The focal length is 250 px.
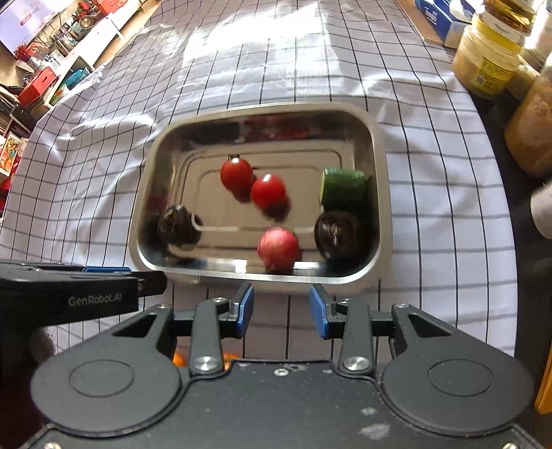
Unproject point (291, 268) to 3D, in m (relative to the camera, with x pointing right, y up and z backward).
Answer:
(0.007, -0.035, -0.218)

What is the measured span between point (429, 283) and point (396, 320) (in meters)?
0.167

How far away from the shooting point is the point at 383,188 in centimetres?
21.0

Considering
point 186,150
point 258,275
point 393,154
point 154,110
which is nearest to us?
point 258,275

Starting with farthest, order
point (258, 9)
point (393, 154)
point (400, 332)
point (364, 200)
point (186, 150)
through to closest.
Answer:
1. point (258, 9)
2. point (186, 150)
3. point (393, 154)
4. point (364, 200)
5. point (400, 332)

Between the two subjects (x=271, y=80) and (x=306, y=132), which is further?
(x=271, y=80)

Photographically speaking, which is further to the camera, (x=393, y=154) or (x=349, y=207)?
(x=393, y=154)

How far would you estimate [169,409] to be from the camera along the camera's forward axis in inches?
1.54

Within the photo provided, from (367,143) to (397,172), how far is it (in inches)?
1.82

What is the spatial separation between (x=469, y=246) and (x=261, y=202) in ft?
0.705

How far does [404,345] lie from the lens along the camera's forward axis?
0.064 meters

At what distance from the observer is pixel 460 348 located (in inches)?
2.08

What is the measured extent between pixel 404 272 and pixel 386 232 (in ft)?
0.163

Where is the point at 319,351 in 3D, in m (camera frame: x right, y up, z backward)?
(0.033, -0.113, -0.213)

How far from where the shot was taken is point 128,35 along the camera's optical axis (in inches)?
78.08

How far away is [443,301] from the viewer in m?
0.204

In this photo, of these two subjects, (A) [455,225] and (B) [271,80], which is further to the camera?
(B) [271,80]

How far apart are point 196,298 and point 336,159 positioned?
7.98 inches

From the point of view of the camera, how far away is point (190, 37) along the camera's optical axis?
0.383m

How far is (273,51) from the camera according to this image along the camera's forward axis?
30.8 cm

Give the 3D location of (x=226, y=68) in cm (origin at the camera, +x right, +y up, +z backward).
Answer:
(-8.1, 22.7, -31.3)

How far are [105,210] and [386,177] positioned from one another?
0.353m

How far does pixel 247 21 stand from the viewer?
0.362 meters
